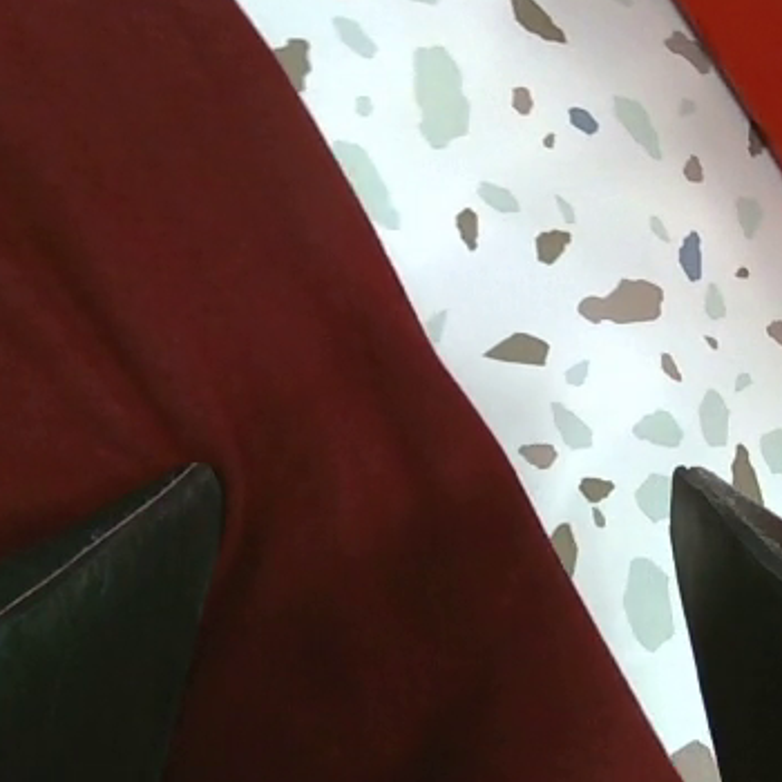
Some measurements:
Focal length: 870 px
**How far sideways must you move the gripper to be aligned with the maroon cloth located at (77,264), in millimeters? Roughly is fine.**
61 mm left.

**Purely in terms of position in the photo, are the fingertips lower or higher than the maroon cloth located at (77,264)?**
Lower.

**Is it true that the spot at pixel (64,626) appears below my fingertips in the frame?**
Yes.

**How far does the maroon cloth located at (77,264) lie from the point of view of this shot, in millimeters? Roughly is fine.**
145 mm.

